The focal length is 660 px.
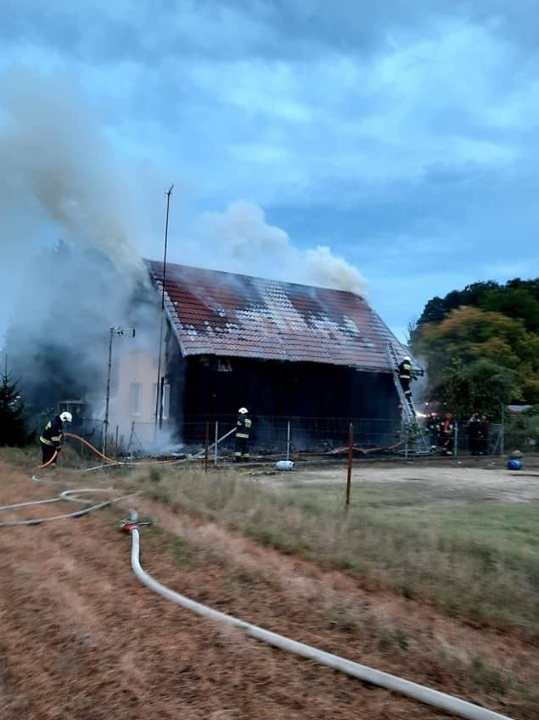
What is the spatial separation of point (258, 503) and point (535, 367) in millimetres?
32614

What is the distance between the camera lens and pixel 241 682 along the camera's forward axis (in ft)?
11.2

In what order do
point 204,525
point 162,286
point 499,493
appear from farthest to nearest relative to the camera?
point 162,286 > point 499,493 > point 204,525

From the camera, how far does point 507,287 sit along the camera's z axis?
5148 cm

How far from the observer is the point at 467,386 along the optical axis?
946 inches

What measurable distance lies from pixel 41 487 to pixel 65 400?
10712mm

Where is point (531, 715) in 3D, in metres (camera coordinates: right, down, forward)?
(1.24, 1.68, 3.07)

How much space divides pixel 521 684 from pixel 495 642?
2.03 feet

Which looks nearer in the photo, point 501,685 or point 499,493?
point 501,685

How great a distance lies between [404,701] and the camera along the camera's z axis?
10.6 ft

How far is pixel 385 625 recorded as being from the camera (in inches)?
159

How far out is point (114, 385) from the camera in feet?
65.0

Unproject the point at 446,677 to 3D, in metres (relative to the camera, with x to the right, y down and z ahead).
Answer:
(0.94, 1.69, 3.45)

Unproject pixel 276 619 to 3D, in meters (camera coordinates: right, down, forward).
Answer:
(0.05, 1.70, 4.24)

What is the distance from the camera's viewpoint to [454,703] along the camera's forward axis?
312 centimetres

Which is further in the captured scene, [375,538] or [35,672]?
[375,538]

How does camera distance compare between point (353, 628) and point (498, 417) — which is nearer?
point (353, 628)

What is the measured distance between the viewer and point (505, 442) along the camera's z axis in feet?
74.7

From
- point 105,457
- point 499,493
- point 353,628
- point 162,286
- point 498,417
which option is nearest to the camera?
point 353,628

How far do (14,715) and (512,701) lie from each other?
7.81 ft

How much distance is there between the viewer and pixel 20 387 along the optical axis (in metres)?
22.4

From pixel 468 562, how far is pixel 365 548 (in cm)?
90

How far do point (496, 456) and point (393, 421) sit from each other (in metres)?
3.67
